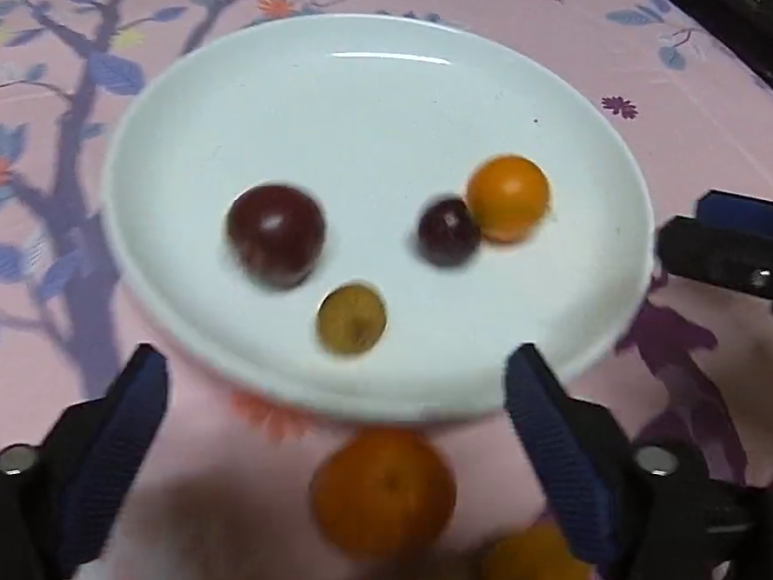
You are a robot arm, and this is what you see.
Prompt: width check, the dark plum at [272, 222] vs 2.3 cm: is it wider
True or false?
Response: True.

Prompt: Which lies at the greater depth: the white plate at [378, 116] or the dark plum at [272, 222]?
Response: The white plate.

